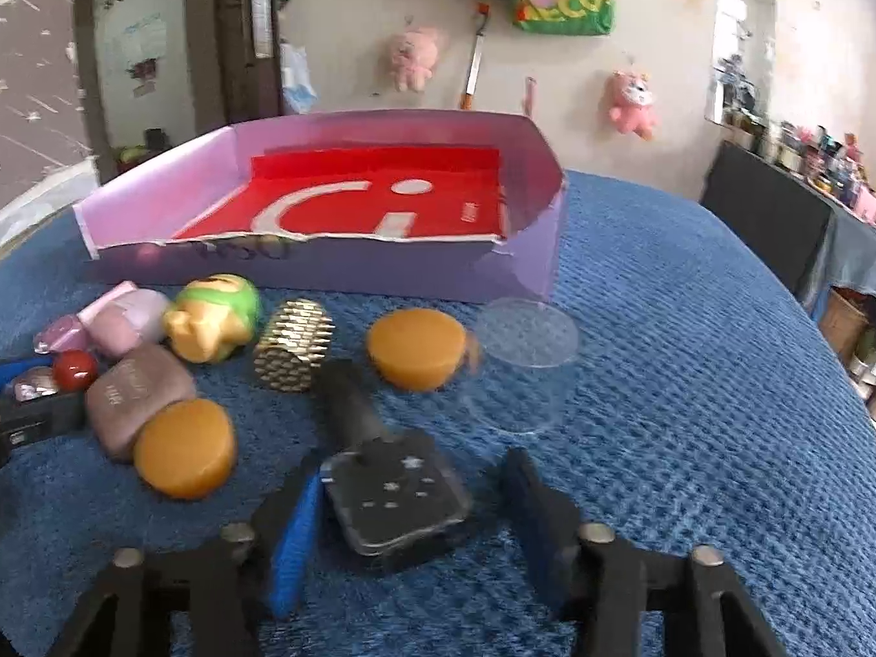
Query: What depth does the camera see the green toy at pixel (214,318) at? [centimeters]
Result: 14.7 centimeters.
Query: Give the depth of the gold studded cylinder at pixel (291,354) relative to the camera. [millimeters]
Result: 140 millimeters.
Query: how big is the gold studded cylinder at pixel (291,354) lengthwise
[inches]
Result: 1.6 inches.
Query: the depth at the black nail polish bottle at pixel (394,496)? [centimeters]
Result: 9.8 centimeters.
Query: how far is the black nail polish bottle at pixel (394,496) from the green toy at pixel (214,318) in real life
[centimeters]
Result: 10.4 centimeters.
